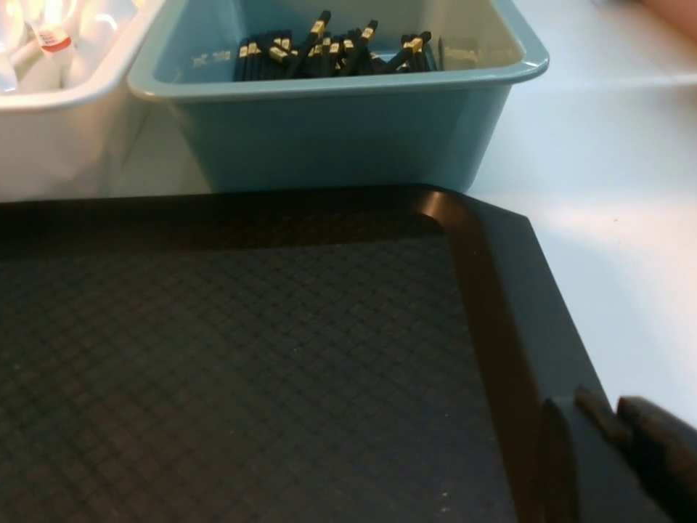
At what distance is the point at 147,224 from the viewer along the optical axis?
402 mm

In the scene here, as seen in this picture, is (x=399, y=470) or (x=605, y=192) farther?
(x=605, y=192)

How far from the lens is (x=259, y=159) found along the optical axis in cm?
39.9

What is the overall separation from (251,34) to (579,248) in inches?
15.43

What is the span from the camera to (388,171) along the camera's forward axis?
412 mm

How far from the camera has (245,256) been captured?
37.4cm

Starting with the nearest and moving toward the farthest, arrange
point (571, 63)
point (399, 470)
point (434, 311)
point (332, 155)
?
1. point (399, 470)
2. point (434, 311)
3. point (332, 155)
4. point (571, 63)

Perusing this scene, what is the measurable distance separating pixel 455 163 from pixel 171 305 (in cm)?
19.1

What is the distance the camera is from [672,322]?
0.327 m

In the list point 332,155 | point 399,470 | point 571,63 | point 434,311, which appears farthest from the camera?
point 571,63

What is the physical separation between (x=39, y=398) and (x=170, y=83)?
0.197m

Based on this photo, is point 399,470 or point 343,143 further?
point 343,143

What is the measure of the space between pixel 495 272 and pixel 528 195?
133 mm

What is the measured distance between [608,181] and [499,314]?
18.8cm

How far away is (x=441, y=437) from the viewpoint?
0.270 meters

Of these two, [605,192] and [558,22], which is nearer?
[605,192]

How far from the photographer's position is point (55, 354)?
319 millimetres

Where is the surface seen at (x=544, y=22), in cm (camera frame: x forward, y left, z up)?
(67.6, -19.9, 24.3)

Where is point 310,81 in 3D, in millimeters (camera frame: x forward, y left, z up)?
(357, 20, 97)

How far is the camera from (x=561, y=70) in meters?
0.577

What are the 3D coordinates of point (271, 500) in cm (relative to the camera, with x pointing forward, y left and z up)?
(25.1, 2.9, -9.1)

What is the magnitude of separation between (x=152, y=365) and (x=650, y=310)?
0.813 ft

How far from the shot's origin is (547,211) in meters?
0.409
